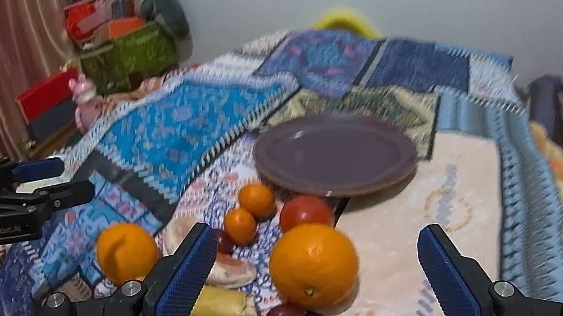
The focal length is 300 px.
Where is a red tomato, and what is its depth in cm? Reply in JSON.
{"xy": [301, 210], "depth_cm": 24.2}
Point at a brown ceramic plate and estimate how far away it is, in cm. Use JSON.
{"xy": [328, 154], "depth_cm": 35.5}
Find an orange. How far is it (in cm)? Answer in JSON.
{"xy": [314, 262], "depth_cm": 18.6}
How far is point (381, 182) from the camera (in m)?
0.281
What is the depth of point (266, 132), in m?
0.378
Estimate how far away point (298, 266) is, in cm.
18.7
